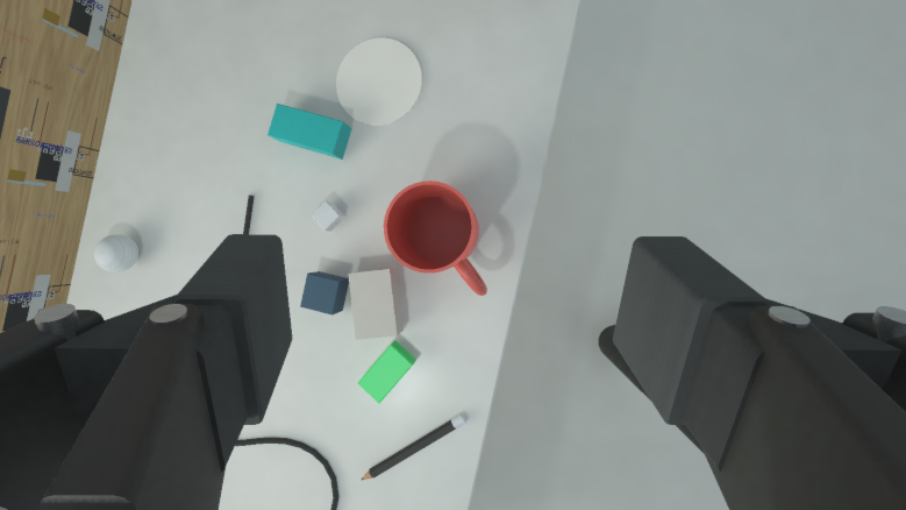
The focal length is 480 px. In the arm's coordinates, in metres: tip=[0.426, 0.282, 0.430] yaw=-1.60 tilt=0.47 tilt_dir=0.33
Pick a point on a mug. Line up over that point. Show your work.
Mug: at (434, 231)
Spot straight below the gripper: (487, 255)
Error right in the picture ≈ -0.054 m
Error up in the picture ≈ 0.024 m
Picture right, in the arm's axes = (cos(yaw), sin(yaw)) = (cos(-1.60), sin(-1.60)) = (-0.029, -1.000)
Picture up, in the arm's axes = (-sin(yaw), cos(yaw)) = (1.000, -0.029)
Move = error right · picture right + error up · picture up = -0.054 · (-0.029, -1.000) + 0.024 · (1.000, -0.029) = (0.026, 0.053) m
New position = tip + move = (0.426, 0.282) + (0.026, 0.053) = (0.452, 0.335) m
Length of the move = √(0.026² + 0.053²) = 0.059 m
Lined up to begin with (within 0.02 m)? 0.059 ≥ 0.02, so no
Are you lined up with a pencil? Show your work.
Pencil: at (415, 446)
Spot straight below the gripper: (487, 255)
Error right in the picture ≈ -0.072 m
Error up in the picture ≈ -0.194 m
Picture right, in the arm's axes = (cos(yaw), sin(yaw)) = (cos(-1.60), sin(-1.60)) = (-0.029, -1.000)
Picture up, in the arm's axes = (-sin(yaw), cos(yaw)) = (1.000, -0.029)
Move = error right · picture right + error up · picture up = -0.072 · (-0.029, -1.000) + (-0.194) · (1.000, -0.029) = (-0.192, 0.078) m
New position = tip + move = (0.426, 0.282) + (-0.192, 0.078) = (0.234, 0.360) m
Length of the move = √((-0.192)² + 0.078²) = 0.207 m
Lined up (within 0.02 m)? 0.207 ≥ 0.02, so no
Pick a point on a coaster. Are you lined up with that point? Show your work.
Coaster: at (379, 82)
Spot straight below the gripper: (487, 255)
Error right in the picture ≈ -0.112 m
Error up in the picture ≈ 0.185 m
Picture right, in the arm's axes = (cos(yaw), sin(yaw)) = (cos(-1.60), sin(-1.60)) = (-0.029, -1.000)
Picture up, in the arm's axes = (-sin(yaw), cos(yaw)) = (1.000, -0.029)
Move = error right · picture right + error up · picture up = -0.112 · (-0.029, -1.000) + 0.185 · (1.000, -0.029) = (0.188, 0.107) m
New position = tip + move = (0.426, 0.282) + (0.188, 0.107) = (0.614, 0.389) m
Length of the move = √(0.188² + 0.107²) = 0.216 m
Lined up (within 0.02 m)? 0.216 ≥ 0.02, so no
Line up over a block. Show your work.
Block: at (376, 303)
Spot straight below the gripper: (487, 255)
Error right in the picture ≈ -0.109 m
Error up in the picture ≈ -0.047 m
Picture right, in the arm's axes = (cos(yaw), sin(yaw)) = (cos(-1.60), sin(-1.60)) = (-0.029, -1.000)
Picture up, in the arm's axes = (-sin(yaw), cos(yaw)) = (1.000, -0.029)
Move = error right · picture right + error up · picture up = -0.109 · (-0.029, -1.000) + (-0.047) · (1.000, -0.029) = (-0.044, 0.110) m
New position = tip + move = (0.426, 0.282) + (-0.044, 0.110) = (0.382, 0.392) m
Length of the move = √((-0.044)² + 0.110²) = 0.118 m
Lined up to begin with (within 0.02 m)? 0.118 ≥ 0.02, so no
